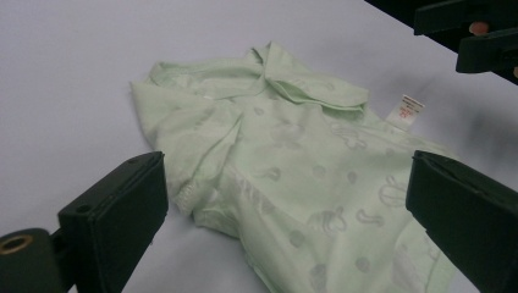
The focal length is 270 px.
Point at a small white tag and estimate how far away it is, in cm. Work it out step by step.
Pixel: (402, 117)
Endpoints: (396, 106), (415, 120)
Apparent size = sqrt((415 - 396)^2 + (120 - 106)^2) = 24 px
Real size: about 2.3 cm
Depth = focal length * real size / apparent size = 270 * 2.3 / 24 = 25.9 cm
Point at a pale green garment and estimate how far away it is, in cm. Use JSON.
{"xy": [288, 164], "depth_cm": 16.7}
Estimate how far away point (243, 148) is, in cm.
17.0
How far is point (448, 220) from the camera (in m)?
0.077
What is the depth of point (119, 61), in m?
0.217
